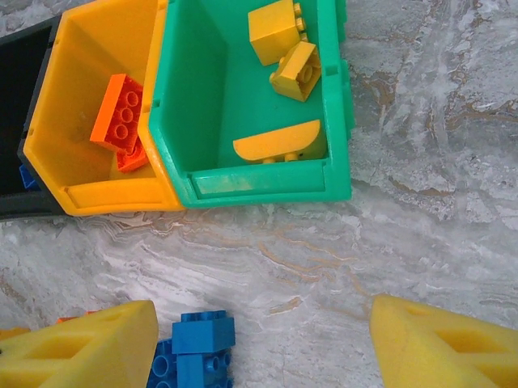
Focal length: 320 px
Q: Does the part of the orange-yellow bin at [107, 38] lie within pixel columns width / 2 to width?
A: no
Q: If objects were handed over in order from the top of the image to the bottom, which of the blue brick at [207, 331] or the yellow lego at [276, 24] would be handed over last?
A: the blue brick
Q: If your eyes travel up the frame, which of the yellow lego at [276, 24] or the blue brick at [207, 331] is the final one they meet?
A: the yellow lego
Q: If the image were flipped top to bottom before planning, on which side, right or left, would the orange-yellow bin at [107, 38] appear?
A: left
